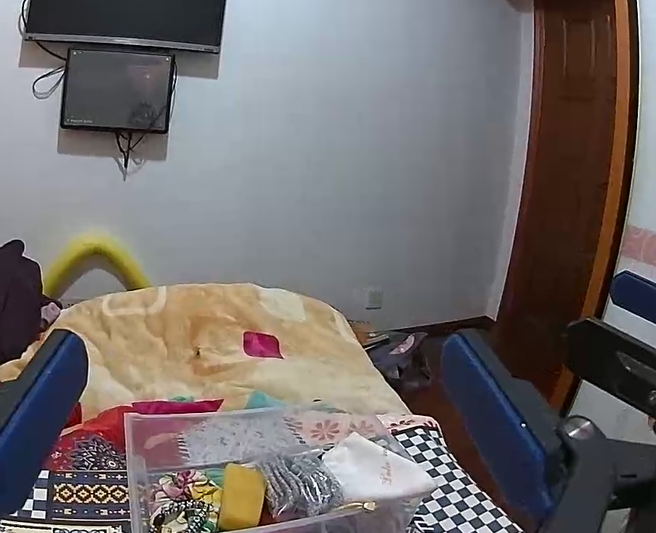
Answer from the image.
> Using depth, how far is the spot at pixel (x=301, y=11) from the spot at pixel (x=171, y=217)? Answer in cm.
Approx. 99.7cm.
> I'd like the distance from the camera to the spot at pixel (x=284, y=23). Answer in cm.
Approx. 159.6cm.
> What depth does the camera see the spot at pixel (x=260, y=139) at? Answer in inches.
Approx. 67.1in.
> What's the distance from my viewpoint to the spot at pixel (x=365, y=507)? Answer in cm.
Approx. 33.4cm.
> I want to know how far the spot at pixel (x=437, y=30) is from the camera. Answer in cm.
Approx. 192.5cm.
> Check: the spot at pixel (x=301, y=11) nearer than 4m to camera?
Yes.
